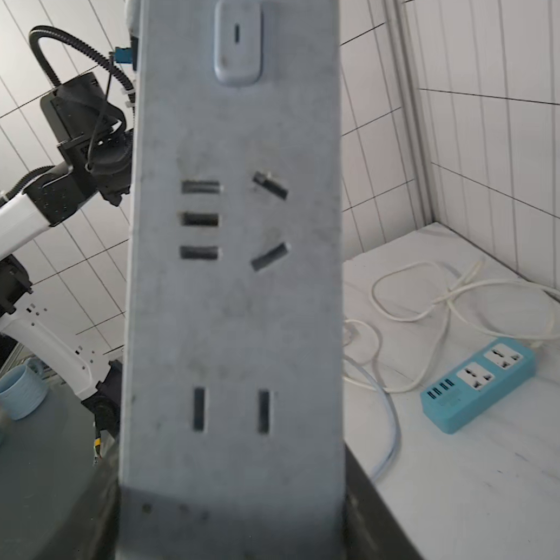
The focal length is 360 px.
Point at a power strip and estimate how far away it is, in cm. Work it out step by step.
Location: (492, 373)
Opposite edges: (429, 418), (526, 347)
Span in pixels = √((526 - 429)² + (418 - 347)²) = 120 px
Physical span ≈ 16.9 cm
Distance = focal length × physical span / span in pixels = 360 × 16.9 / 120 = 50.7 cm
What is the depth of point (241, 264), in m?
0.072
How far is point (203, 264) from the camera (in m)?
0.072
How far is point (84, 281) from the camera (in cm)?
90.2
